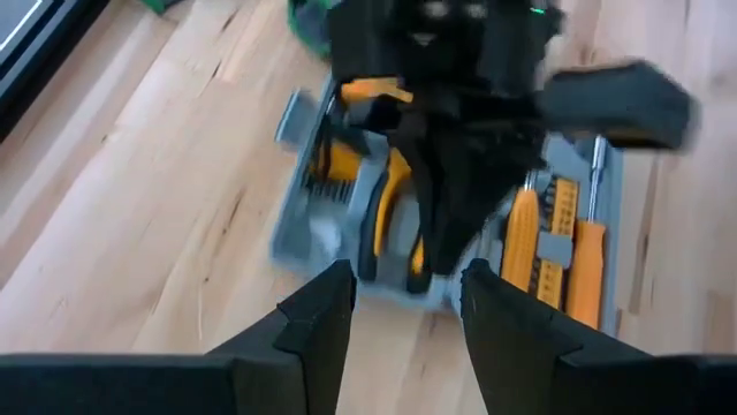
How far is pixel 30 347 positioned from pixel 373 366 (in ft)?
0.712

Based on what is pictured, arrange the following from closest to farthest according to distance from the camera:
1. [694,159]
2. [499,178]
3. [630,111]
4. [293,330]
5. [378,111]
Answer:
[293,330]
[630,111]
[499,178]
[378,111]
[694,159]

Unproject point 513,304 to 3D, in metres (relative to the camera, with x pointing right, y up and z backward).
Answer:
(0.029, -0.019, -0.075)

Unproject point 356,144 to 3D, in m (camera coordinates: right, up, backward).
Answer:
(-0.011, 0.049, -0.276)

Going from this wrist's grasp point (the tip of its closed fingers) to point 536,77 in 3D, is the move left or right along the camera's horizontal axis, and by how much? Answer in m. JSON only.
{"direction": "right", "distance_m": 0.050}

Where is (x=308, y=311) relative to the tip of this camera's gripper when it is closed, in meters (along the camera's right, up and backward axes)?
(-0.022, -0.001, 0.037)

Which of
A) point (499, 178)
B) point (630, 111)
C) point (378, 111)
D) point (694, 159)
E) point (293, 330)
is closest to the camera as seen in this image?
point (293, 330)

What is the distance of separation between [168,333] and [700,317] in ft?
1.376

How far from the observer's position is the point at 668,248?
12.81 inches

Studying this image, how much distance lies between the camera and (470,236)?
0.211 meters

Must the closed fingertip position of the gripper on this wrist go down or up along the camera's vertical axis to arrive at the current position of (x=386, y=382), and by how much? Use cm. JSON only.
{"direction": "down", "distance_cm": 10.0}

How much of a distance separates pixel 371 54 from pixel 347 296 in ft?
0.360

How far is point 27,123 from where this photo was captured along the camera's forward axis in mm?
263

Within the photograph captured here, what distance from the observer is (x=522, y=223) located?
0.931 feet

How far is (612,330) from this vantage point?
0.955 ft

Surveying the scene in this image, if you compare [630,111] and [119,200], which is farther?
[119,200]

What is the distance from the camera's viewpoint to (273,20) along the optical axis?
1.045 feet

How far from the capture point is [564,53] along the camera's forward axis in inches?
14.23

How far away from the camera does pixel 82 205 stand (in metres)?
0.255

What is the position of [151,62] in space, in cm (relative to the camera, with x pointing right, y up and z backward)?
(-17.3, 11.6, -29.0)

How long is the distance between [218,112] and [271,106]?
0.133 feet

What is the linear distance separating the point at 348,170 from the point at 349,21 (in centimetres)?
13.0

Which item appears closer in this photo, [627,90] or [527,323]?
[527,323]

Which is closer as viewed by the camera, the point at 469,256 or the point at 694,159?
the point at 469,256

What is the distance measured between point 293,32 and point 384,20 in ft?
0.627

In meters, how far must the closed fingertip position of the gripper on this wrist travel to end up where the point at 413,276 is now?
0.156

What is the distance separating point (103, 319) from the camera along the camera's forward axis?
240 mm
